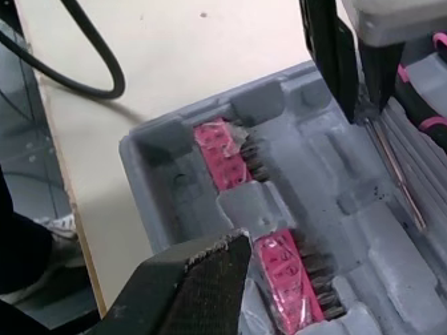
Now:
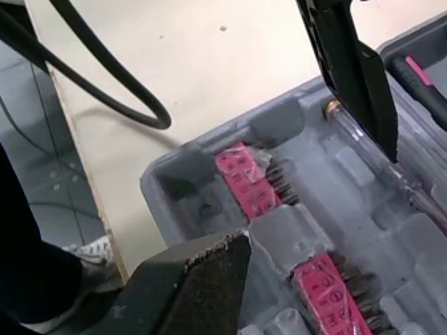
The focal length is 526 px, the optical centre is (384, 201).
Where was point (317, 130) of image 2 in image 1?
[295, 115]
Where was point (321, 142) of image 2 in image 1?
[298, 126]
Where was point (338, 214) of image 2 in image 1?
[305, 195]
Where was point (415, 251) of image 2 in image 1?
[372, 237]
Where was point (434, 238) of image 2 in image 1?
[391, 226]
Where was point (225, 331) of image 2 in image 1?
on the gripper
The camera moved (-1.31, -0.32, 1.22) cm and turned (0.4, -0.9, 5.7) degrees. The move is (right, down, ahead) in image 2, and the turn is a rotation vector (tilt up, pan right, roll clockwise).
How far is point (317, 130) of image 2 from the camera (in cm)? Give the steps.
Same point in image 1: (295, 115)
Lens distortion: small
With the camera's turn undone = (295, 115) rotated by (-0.4, 0.9, -5.7) degrees = (296, 128)
Disparity in x = 296 − 317 = -21 px
Pixels from centre = 296 − 384 = -88 px
Depth = (focal length × move right − pixels from centre × move ahead) ÷ disparity = (526 × (-1.31) − (-88) × 1.22) ÷ (-21) = (-689.06 − (-107.36)) ÷ (-21) = -581.7 ÷ (-21) = 27.7 cm
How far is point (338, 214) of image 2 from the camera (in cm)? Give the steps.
Same point in image 1: (305, 195)
Lens distortion: small
With the camera's turn undone = (305, 195) rotated by (-0.4, 0.9, -5.7) degrees = (313, 206)
Disparity in x = 313 − 338 = -25 px
Pixels from centre = 313 − 384 = -71 px
Depth = (focal length × move right − pixels from centre × move ahead) ÷ disparity = (526 × (-1.31) − (-71) × 1.22) ÷ (-25) = (-689.06 − (-86.62)) ÷ (-25) = -602.44 ÷ (-25) = 24.1 cm
